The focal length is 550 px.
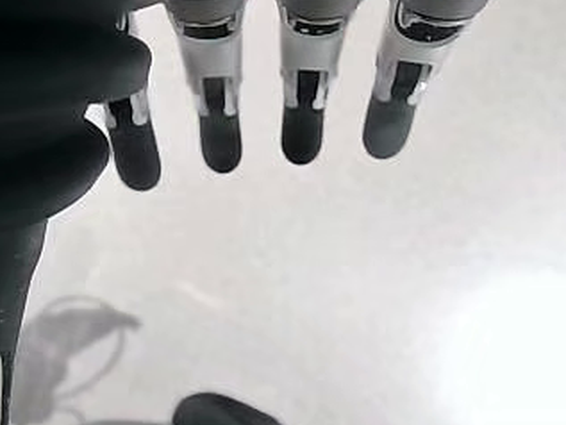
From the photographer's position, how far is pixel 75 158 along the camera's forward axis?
67 mm

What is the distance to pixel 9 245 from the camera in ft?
0.212

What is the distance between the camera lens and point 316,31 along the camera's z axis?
0.118 metres

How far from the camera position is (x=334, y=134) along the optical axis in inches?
22.70

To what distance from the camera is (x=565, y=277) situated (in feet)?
1.699

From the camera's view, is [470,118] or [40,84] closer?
[40,84]

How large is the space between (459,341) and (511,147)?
0.641 ft

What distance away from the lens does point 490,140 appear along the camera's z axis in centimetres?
55.0

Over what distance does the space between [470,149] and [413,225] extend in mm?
94

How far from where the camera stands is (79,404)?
22.04 inches

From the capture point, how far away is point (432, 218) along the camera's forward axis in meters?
0.545

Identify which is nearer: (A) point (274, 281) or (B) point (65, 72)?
(B) point (65, 72)

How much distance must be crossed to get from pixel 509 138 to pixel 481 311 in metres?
0.171

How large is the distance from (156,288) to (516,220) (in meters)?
0.367

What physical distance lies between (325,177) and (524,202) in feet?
0.627

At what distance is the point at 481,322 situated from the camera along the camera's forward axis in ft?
1.706

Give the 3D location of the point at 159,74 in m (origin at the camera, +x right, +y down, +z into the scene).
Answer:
(-0.139, -0.154, 0.621)

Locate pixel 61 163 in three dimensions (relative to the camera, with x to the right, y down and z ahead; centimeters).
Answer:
(-2.6, -0.6, 6.5)

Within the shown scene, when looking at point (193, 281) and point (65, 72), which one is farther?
point (193, 281)

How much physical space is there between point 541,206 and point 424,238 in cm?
11.2

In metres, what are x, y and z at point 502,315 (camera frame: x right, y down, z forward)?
(0.205, 0.097, 0.518)
